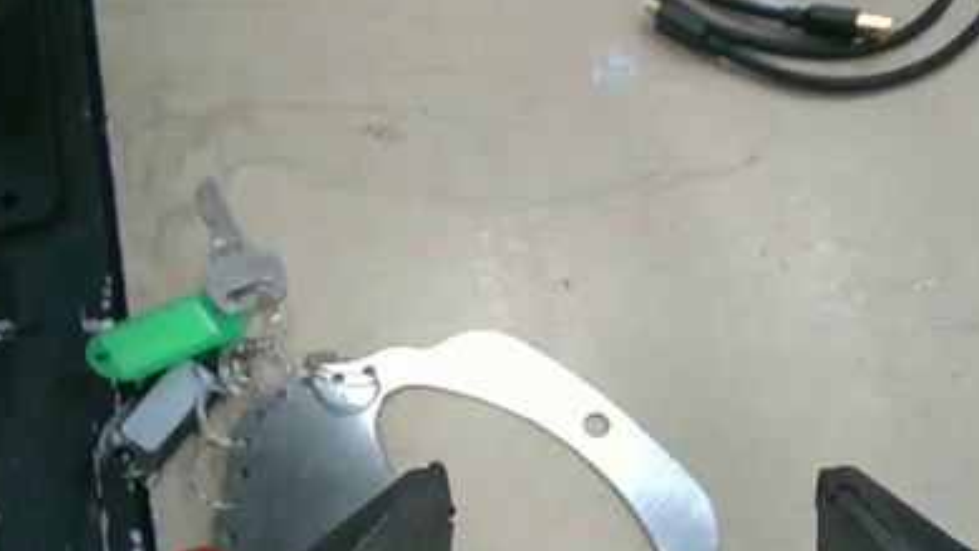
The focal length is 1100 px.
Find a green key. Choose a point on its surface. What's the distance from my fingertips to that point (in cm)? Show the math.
Where the fingertips would meet: pixel (636, 465), depth: about 14.8 cm
Green key: pixel (187, 325), depth: about 34.2 cm
Forward = object depth - fingertip depth = 34.2 - 14.8 = 19.4 cm
Right of the fingertips: about -14.3 cm
Down from the fingertips: about -0.9 cm
Straight-line distance = sqrt(forward^2 + right^2 + down^2) = sqrt(19.4^2 + (-14.3)^2 + (-0.9)^2) = 24.1 cm
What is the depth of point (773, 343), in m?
0.37
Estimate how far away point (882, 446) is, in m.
0.35
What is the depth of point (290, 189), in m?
0.38
